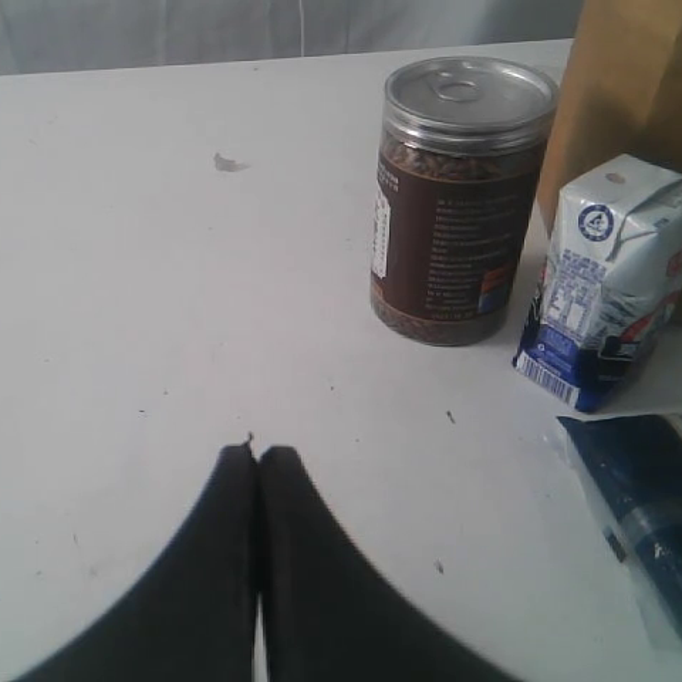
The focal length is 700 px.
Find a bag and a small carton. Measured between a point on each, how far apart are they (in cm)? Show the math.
Bag: at (635, 77), depth ≈ 29.9 cm
Small carton: at (628, 233), depth ≈ 25.9 cm
Difference across the image ≈ 7.5 cm
Depth difference = 29.9 − 25.9 = 4.0 cm
Straight-line distance = √(difference across the image² + depth difference²) = √(7.5² + 4.0²) = 8.5 cm
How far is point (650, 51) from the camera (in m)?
0.289
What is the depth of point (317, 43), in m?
0.755
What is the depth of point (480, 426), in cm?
31.4
